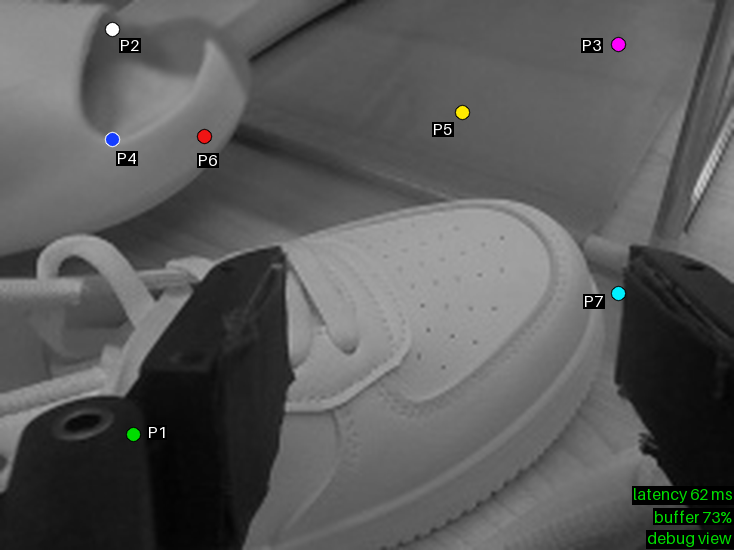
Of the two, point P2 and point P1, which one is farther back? Point P2 lies farther out.
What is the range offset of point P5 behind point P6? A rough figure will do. Around 0.07 m deeper.
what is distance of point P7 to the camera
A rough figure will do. That's 0.26 m.
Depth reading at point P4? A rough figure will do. Roughly 0.26 m from the viewpoint.
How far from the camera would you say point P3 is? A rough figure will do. The depth is 0.38 m.
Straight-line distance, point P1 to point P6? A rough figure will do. Estimated: 0.23 m.
